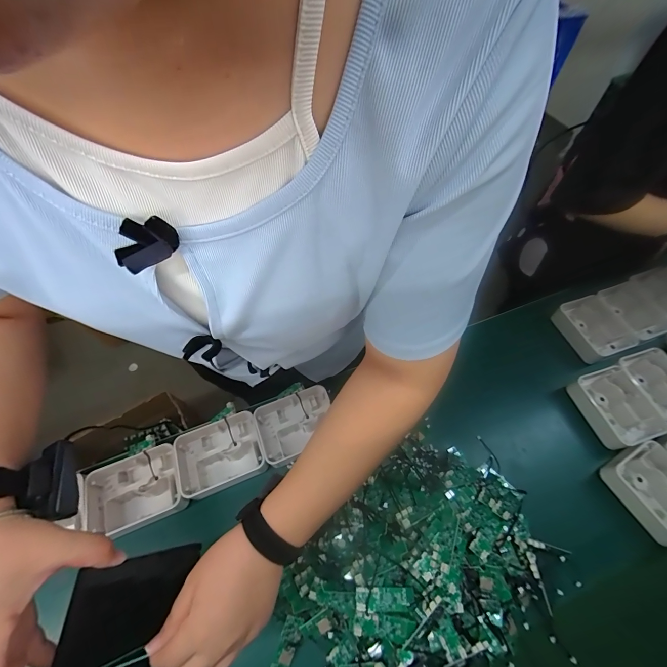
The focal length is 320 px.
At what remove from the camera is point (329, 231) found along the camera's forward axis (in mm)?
195

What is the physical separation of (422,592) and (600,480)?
0.346 meters

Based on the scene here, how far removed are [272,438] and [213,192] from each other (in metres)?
0.441

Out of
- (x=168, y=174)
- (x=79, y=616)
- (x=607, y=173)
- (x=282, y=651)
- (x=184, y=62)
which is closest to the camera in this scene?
(x=184, y=62)

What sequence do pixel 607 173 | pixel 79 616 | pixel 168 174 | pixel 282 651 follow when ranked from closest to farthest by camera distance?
pixel 168 174 < pixel 79 616 < pixel 282 651 < pixel 607 173

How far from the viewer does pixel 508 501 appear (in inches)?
18.05

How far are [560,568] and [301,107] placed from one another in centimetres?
60.2

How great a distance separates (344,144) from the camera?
16.2 centimetres

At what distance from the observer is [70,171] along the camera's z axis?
0.599 ft

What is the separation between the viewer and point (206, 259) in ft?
0.706

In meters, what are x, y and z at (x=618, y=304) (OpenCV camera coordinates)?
(0.608, -0.060, 0.658)

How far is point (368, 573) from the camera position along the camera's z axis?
1.196 feet

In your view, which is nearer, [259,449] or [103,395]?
[259,449]

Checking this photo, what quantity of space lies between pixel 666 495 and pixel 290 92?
2.250ft

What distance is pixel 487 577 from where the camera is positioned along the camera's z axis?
1.233 ft

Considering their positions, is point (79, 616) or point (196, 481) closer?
point (79, 616)

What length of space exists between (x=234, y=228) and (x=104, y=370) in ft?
4.633

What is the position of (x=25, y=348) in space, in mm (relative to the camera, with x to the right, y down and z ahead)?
(-318, 17, 341)

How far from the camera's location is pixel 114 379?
1313mm

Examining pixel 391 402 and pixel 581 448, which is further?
pixel 581 448

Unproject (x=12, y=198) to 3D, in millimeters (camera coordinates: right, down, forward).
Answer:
(-180, -76, 189)

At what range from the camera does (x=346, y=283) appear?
23.1cm

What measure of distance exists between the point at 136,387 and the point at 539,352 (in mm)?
1451
